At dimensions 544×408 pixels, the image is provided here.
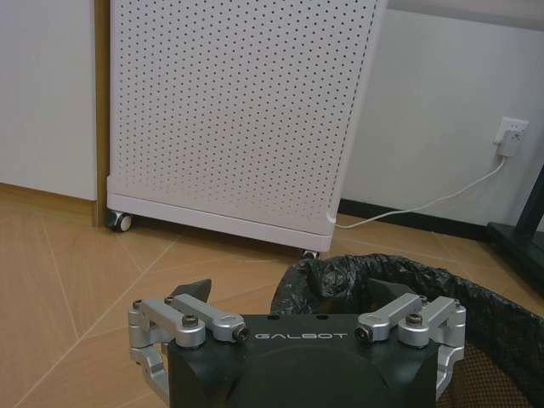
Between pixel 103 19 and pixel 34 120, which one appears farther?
pixel 34 120

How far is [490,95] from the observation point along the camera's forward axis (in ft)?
3.51

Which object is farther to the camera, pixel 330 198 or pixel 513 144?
pixel 513 144

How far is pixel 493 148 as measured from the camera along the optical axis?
1.12 meters

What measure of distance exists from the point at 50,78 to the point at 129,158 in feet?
0.76

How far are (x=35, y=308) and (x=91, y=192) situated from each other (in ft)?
1.09

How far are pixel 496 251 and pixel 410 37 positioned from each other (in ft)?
2.52

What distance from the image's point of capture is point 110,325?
553mm

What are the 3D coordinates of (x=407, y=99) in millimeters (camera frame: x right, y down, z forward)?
(446, -363, 1108)

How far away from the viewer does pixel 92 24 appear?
0.68 m

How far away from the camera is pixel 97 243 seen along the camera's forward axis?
78.3 centimetres

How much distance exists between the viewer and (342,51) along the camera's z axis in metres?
0.65

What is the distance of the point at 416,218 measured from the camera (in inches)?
48.20

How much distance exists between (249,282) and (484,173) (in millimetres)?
928

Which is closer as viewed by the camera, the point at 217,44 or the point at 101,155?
the point at 217,44

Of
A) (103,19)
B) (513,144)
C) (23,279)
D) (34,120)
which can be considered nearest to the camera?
(23,279)

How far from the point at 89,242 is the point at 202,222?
0.872 feet

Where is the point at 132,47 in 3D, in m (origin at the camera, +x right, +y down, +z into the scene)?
(-0.297, -0.341, 0.700)

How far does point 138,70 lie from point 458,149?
101.8cm

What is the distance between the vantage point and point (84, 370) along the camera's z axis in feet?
1.53

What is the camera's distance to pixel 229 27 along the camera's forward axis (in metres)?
0.66

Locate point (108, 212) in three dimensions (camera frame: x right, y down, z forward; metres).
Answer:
(-0.416, 0.008, 0.840)

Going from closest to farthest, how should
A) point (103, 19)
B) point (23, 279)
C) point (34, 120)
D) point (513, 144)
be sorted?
point (23, 279) < point (103, 19) < point (34, 120) < point (513, 144)
